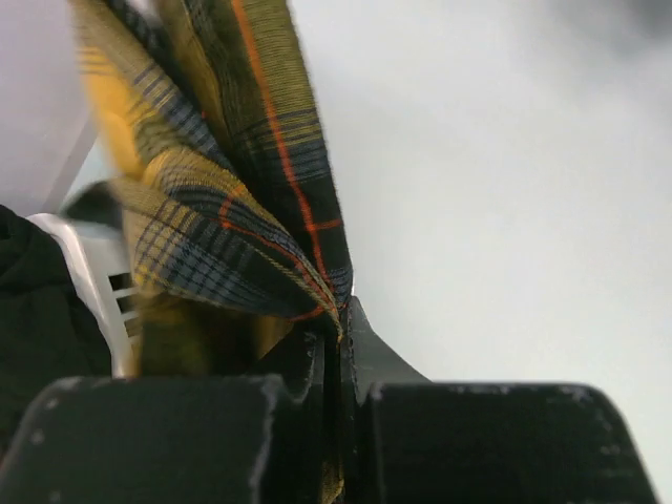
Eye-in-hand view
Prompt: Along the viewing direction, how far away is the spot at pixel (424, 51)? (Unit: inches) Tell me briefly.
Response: Its depth is about 14.4 inches.

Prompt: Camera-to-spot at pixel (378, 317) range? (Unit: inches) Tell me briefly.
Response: 15.6 inches.

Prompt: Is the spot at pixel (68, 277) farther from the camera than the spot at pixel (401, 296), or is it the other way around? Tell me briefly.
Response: the spot at pixel (401, 296)

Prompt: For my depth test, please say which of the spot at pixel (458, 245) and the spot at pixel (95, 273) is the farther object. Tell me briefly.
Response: It's the spot at pixel (458, 245).

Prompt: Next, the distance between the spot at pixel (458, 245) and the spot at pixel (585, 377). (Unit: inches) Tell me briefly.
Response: Just about 6.6 inches.

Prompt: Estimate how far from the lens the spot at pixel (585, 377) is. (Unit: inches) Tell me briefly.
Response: That's 14.5 inches.

